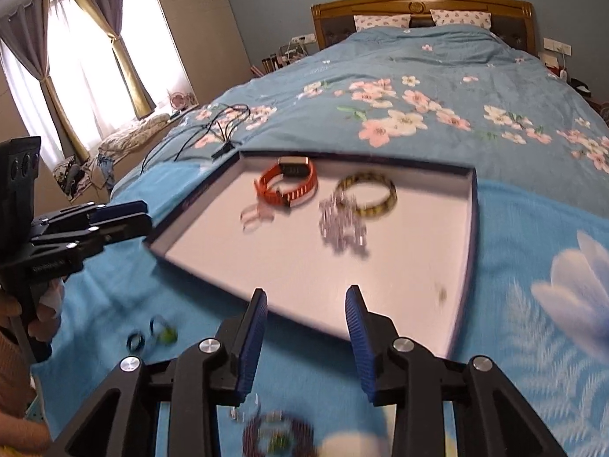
Q: If the camera pans steadily, which direction, right or left, keeps the tray seen at (414, 275) in view the longest?
A: right
Q: Which way, right or left, should you tell someone standing in front of the camera and facing it to turn so the tray seen at (414, 275) is straight ahead?
A: left
